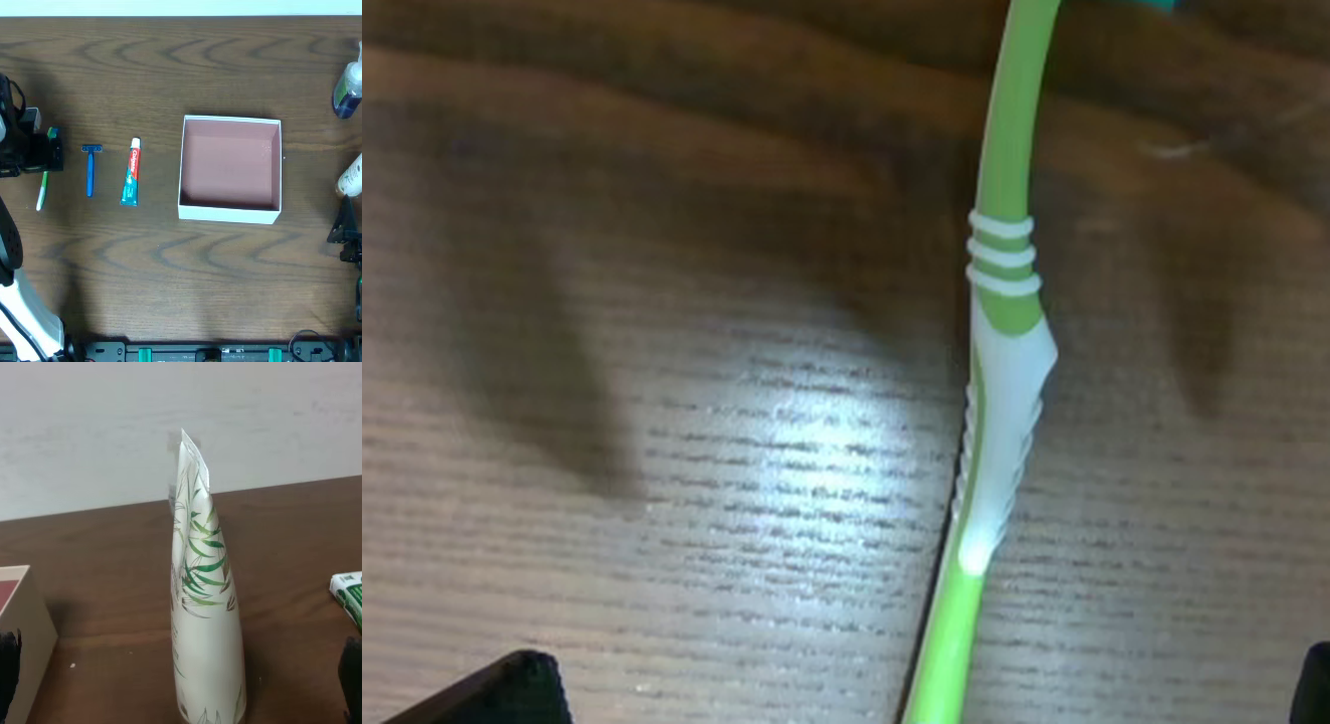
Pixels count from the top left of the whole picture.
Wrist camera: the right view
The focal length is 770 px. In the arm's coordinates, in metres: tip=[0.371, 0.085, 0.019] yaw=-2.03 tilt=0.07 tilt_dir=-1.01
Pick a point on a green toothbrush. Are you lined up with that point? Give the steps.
Green toothbrush: pixel (1004, 344)
Where the gripper would land: (899, 547)
Error right in the image ≈ 0.014 m
Error up in the image ≈ 0.038 m
Image right, in the arm's axes = (cos(yaw), sin(yaw)) = (cos(-2.03), sin(-2.03)) = (-0.443, -0.896)
Image up, in the arm's axes = (-sin(yaw), cos(yaw)) = (0.896, -0.443)
Move = error right · image right + error up · image up = 0.014 · (-0.443, -0.896) + 0.038 · (0.896, -0.443) = (0.028, -0.029) m
Target = tip + move = (0.371, 0.085) + (0.028, -0.029) = (0.399, 0.056) m
Length of the move = √(0.028² + (-0.029)²) = 0.040 m
Lined up (within 0.02 m)? 0.040 ≥ 0.02, so no
